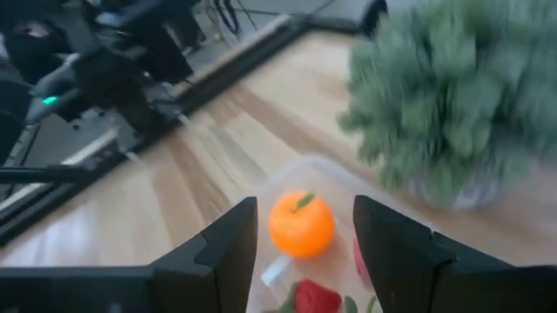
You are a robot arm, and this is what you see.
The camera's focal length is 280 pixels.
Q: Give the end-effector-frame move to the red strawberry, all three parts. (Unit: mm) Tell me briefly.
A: You'd move 13 mm to the right, 95 mm down and 44 mm forward.
